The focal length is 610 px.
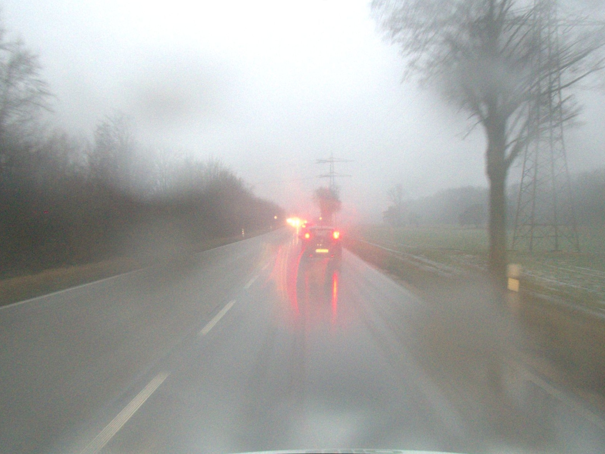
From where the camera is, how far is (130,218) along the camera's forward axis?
36264 millimetres

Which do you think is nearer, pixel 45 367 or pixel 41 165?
pixel 45 367

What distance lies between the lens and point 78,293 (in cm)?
1399

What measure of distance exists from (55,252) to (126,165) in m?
12.2

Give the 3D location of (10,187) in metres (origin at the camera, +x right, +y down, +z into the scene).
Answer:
(-11.05, -1.44, 23.49)

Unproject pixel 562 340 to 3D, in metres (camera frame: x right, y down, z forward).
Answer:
(3.51, 1.46, 8.14)

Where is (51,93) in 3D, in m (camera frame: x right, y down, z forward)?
(-11.95, -6.07, 29.48)

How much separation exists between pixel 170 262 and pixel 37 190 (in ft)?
21.3

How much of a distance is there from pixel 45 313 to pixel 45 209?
1479 centimetres

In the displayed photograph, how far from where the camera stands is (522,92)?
16639mm

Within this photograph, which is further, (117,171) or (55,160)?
(117,171)

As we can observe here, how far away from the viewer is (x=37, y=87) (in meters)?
29.1

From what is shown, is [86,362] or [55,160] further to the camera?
[55,160]

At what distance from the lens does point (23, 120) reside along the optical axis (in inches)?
1216

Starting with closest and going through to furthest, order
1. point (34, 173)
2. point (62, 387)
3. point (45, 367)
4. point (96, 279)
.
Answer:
1. point (62, 387)
2. point (45, 367)
3. point (96, 279)
4. point (34, 173)

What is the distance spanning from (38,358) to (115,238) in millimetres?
24804

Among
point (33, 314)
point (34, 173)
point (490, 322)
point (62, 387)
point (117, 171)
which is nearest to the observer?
point (62, 387)

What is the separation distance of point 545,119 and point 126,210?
25482 millimetres

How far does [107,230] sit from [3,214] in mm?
8137

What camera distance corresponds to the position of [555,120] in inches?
652

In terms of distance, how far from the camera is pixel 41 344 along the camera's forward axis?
25.6 feet

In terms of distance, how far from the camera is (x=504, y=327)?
949 cm

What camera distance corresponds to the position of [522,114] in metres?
16.8
